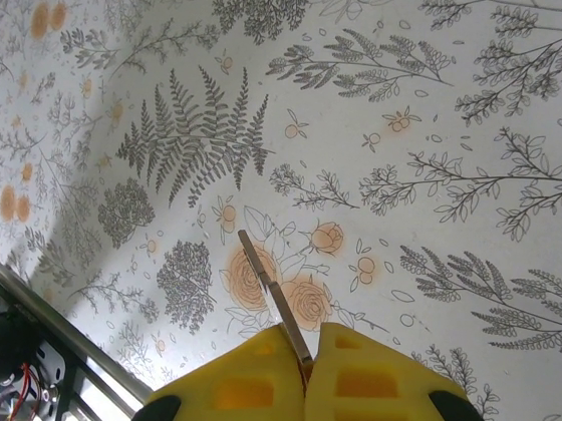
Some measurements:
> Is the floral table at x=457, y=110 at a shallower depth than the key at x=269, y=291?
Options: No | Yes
No
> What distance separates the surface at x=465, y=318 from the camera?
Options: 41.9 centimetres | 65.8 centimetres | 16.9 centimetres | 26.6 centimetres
16.9 centimetres
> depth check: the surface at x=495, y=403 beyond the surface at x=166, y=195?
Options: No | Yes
No
